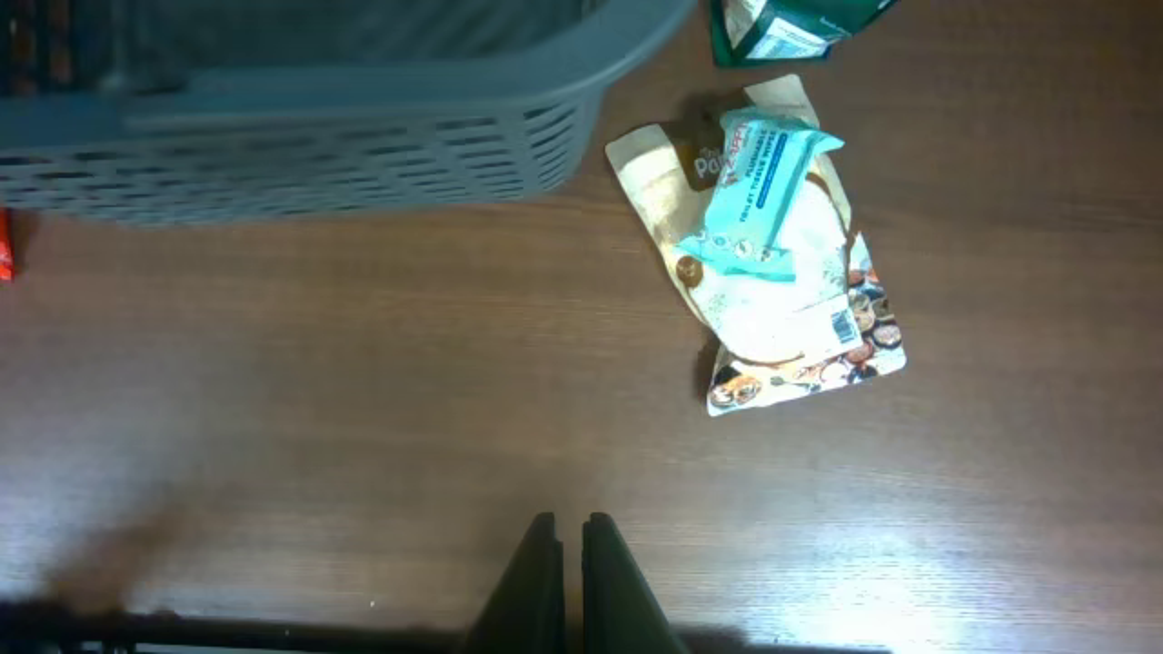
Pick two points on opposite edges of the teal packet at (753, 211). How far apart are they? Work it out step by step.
Real span: about 10.5 cm
Endpoints: (733, 273), (786, 118)
Span in pixels = sqrt((786 - 733)^2 + (273 - 118)^2) = 164 px
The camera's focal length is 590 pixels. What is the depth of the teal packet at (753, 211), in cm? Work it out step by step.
Distance from the camera = focal length * real span / span in pixels = 590 * 10.5 / 164 = 37.8 cm
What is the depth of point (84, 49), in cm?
42.4
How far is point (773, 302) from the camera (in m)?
0.41
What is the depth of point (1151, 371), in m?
0.42
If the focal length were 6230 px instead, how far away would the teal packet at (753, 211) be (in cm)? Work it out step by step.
Distance from the camera = focal length * real span / span in pixels = 6230 * 10.5 / 164 = 398.9 cm
